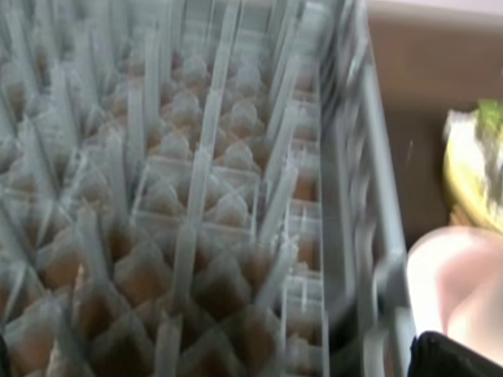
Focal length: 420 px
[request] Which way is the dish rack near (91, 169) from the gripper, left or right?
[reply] left
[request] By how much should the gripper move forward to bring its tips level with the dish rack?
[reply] roughly 0.243 meters
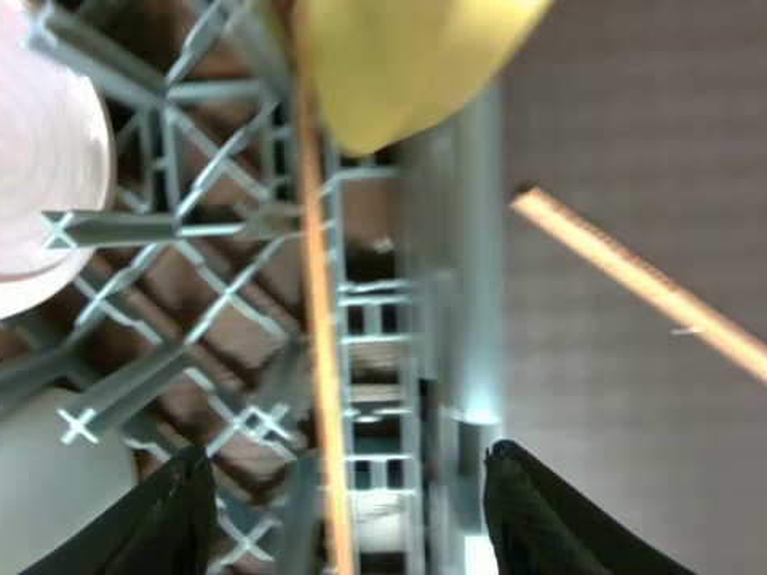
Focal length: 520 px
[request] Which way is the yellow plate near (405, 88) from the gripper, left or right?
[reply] right
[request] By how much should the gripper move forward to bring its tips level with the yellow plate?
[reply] roughly 0.042 meters
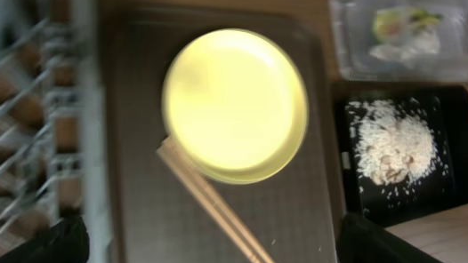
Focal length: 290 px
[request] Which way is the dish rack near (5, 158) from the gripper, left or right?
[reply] left
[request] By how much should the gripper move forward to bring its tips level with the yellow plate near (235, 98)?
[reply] roughly 0.273 meters
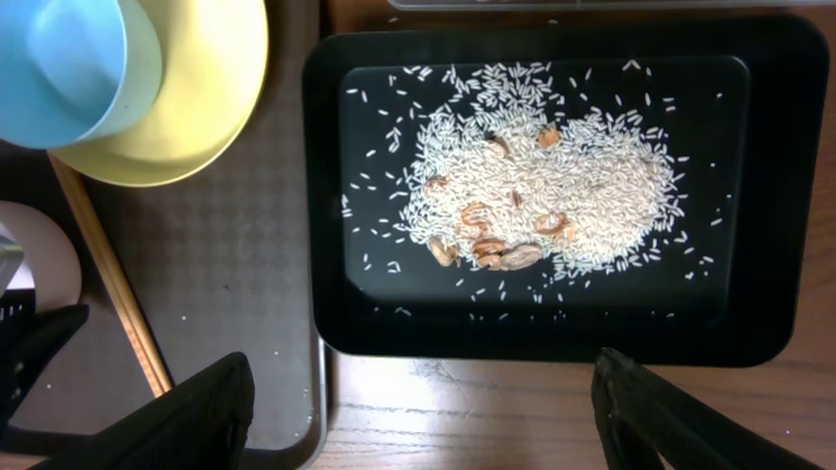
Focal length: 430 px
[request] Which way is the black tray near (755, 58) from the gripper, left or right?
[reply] right
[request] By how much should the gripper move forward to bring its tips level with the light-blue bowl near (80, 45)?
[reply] roughly 0.236 meters
